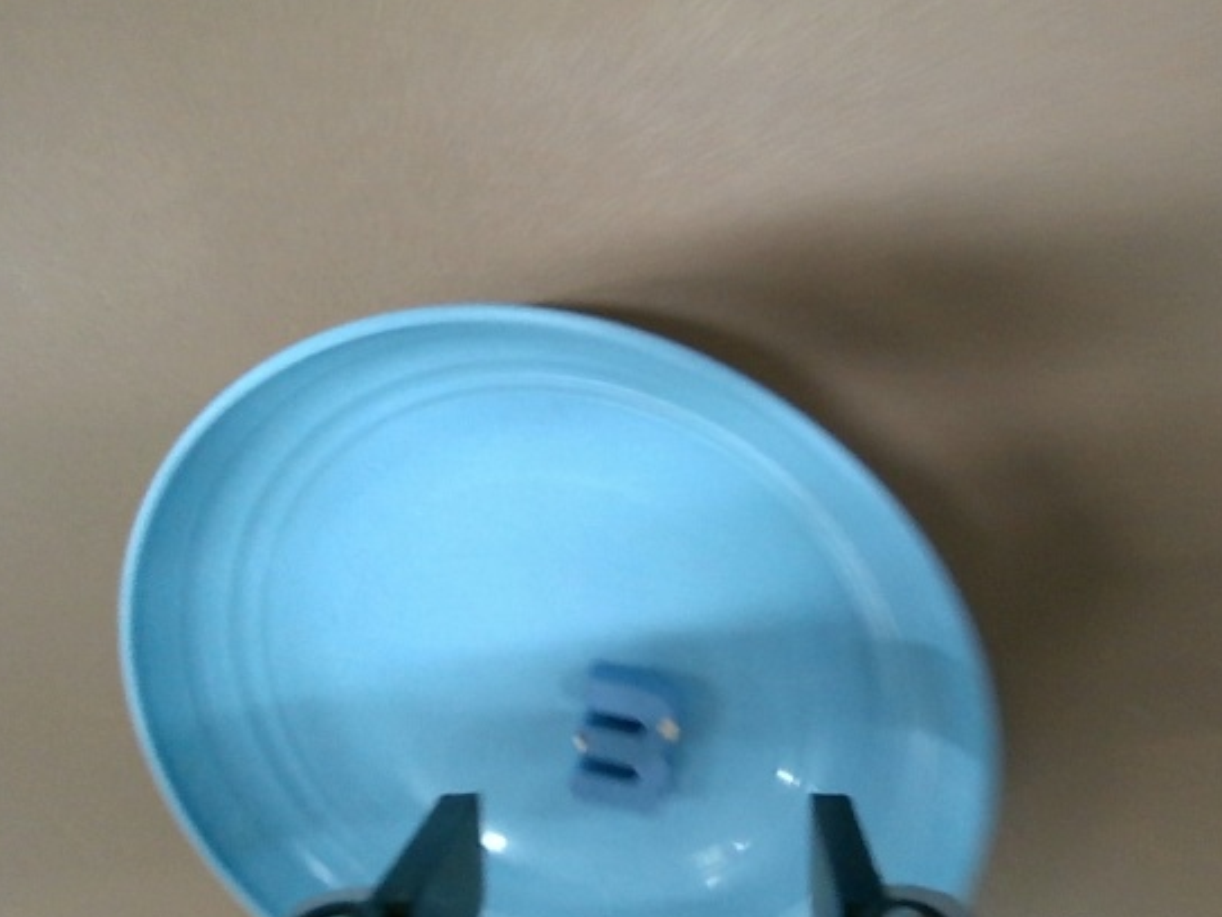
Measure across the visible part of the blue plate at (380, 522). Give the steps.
Actual size ≈ 19.3 cm
Edges: (122, 670), (987, 670)
Apparent size = 987 - 122 = 865 px
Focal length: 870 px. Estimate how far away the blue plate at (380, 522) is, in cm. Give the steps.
Distance from the camera = focal length × actual size / apparent size = 870 × 19.3 / 865 = 19.4 cm
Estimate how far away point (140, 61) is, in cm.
17.8
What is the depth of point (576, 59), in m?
0.165
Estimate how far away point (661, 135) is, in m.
0.167
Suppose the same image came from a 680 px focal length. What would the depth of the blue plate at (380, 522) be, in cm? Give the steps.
Distance from the camera = focal length × actual size / apparent size = 680 × 19.3 / 865 = 15.2 cm
